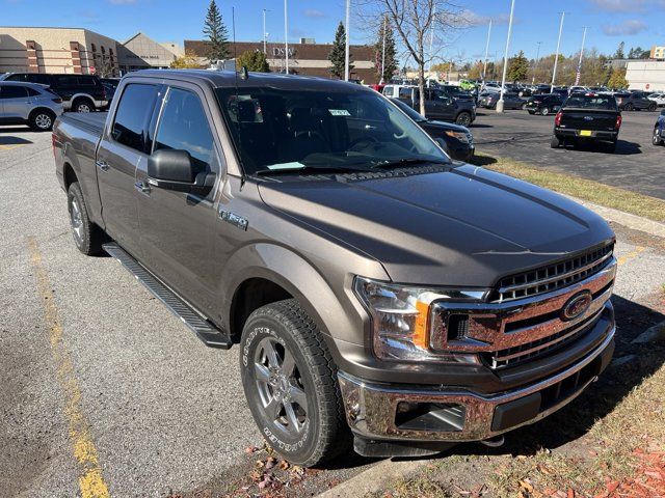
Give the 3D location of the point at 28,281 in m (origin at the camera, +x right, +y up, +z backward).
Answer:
(-3.00, -0.32, -5.26)

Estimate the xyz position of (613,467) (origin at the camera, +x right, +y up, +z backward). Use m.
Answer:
(1.44, -1.12, -2.74)

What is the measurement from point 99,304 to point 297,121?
2.63m

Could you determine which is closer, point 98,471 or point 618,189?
point 98,471

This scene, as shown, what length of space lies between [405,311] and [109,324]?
3.10 metres

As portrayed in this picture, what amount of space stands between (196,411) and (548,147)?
17522 mm

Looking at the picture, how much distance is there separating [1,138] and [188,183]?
60.0 ft

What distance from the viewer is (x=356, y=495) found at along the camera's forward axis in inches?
101

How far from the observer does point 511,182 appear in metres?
3.50

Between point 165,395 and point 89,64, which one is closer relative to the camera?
point 165,395

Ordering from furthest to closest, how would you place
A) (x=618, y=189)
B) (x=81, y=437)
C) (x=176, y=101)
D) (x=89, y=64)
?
(x=89, y=64)
(x=618, y=189)
(x=176, y=101)
(x=81, y=437)

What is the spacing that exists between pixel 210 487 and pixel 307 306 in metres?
1.08

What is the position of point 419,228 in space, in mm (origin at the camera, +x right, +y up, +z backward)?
(391, 91, -2406)

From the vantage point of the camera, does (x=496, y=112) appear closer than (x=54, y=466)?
No

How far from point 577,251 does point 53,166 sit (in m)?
12.7

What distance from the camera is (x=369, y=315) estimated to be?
7.23ft

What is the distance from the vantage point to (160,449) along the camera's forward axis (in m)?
2.94

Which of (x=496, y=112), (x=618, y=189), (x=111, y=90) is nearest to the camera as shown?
(x=618, y=189)

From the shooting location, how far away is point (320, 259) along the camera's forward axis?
2.38 meters

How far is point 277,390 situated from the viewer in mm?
2809

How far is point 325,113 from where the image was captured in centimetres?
369

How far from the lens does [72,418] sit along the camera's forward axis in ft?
10.4

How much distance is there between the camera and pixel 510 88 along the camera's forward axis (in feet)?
182
